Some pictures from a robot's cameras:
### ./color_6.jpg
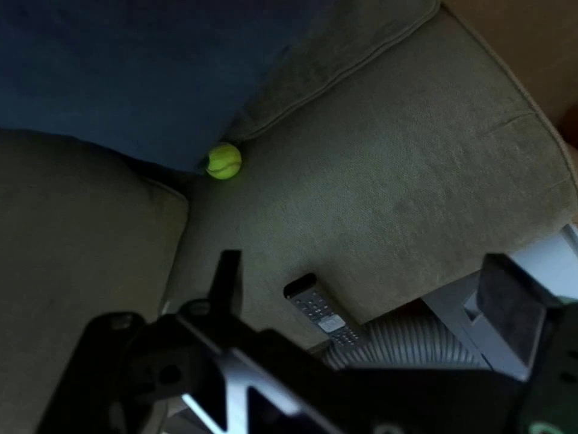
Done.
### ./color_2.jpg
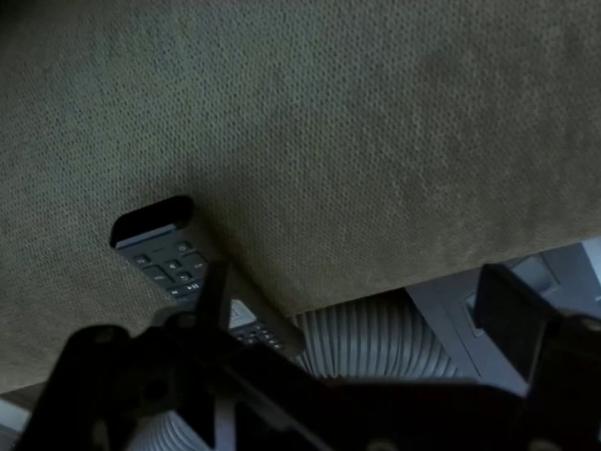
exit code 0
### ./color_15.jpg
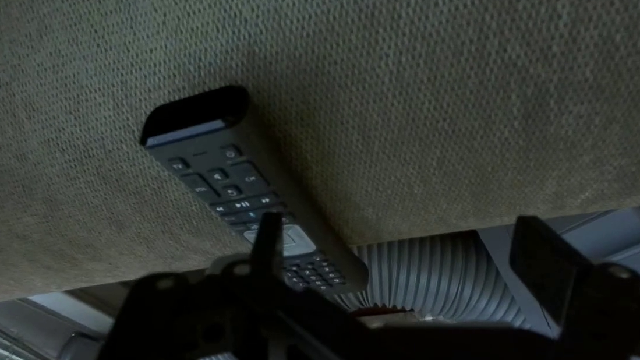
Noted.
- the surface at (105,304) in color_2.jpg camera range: 12.0 inches
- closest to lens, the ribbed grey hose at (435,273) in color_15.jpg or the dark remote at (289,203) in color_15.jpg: the dark remote
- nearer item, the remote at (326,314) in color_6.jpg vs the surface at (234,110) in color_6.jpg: the surface at (234,110) in color_6.jpg
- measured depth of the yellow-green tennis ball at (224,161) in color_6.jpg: 27.8 inches
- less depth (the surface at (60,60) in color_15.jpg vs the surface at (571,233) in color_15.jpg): the surface at (60,60) in color_15.jpg
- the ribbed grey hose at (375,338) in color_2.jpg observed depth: 22.8 inches
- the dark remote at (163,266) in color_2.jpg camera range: 9.7 inches
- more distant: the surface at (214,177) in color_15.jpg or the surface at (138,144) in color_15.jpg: the surface at (138,144) in color_15.jpg
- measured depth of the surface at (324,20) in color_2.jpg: 10.0 inches
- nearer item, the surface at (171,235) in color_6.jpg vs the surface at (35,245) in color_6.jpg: the surface at (35,245) in color_6.jpg
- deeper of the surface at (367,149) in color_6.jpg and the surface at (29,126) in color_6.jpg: the surface at (367,149) in color_6.jpg
